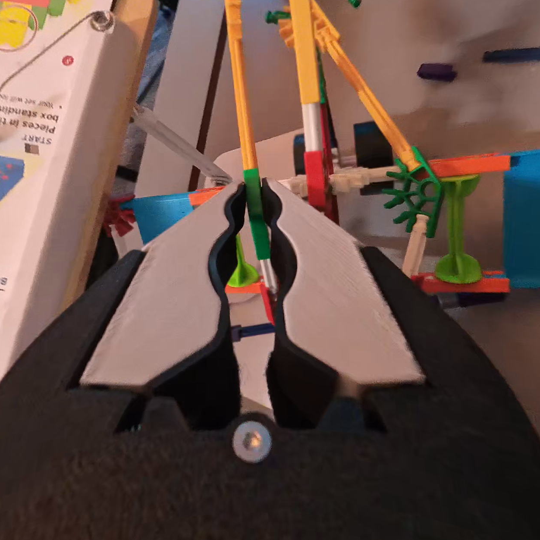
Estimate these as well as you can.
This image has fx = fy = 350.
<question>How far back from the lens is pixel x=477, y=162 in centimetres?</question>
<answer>13.4</answer>
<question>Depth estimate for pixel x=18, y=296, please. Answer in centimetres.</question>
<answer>15.5</answer>
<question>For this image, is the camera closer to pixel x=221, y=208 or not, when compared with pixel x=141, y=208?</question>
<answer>yes</answer>
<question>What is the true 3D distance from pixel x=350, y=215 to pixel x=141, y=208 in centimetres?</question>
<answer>14.5</answer>
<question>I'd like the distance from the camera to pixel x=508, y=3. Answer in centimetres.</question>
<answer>19.1</answer>
